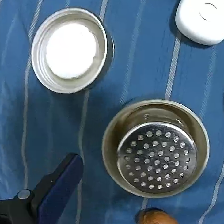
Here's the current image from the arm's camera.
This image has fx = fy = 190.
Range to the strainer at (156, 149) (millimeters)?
111 mm
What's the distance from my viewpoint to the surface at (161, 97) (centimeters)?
14.7 cm
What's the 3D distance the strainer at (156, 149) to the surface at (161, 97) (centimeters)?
5.2 cm
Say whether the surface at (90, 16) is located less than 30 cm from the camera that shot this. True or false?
True
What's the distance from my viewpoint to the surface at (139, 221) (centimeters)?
17.4 cm
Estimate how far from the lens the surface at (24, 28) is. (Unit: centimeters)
16.2 cm
